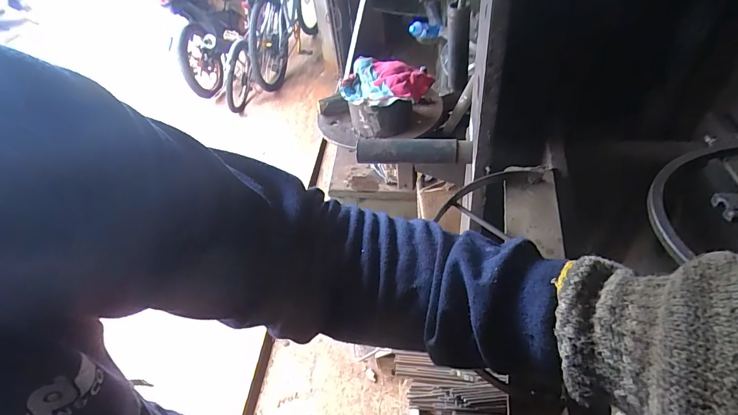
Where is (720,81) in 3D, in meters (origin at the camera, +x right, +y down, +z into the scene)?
(0.426, -0.153, 0.468)

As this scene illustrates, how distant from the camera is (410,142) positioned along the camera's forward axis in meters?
0.52

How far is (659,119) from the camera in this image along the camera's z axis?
52.0cm

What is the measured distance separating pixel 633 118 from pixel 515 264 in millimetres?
457

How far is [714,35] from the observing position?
1.439ft

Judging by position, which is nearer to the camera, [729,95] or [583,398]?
[583,398]

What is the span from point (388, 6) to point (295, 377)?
2205mm

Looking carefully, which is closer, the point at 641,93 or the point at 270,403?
the point at 641,93

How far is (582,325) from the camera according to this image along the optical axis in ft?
0.56

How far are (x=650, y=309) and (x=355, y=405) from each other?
116.9 cm

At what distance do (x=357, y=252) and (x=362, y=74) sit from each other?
51.0 centimetres

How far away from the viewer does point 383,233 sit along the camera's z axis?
0.849ft

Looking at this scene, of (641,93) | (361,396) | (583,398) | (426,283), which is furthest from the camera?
(361,396)

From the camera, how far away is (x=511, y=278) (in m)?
0.20

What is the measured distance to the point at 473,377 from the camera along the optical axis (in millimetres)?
782

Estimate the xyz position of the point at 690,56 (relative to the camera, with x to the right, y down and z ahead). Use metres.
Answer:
(0.388, -0.183, 0.465)

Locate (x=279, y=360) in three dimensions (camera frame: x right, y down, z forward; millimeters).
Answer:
(-299, 513, 1296)

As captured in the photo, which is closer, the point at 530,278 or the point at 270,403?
the point at 530,278

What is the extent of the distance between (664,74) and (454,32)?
1.239 ft

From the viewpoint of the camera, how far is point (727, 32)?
0.43m

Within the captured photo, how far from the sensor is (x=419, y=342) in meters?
0.25

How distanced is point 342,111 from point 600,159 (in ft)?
1.48

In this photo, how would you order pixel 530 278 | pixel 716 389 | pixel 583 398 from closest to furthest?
pixel 716 389 < pixel 583 398 < pixel 530 278
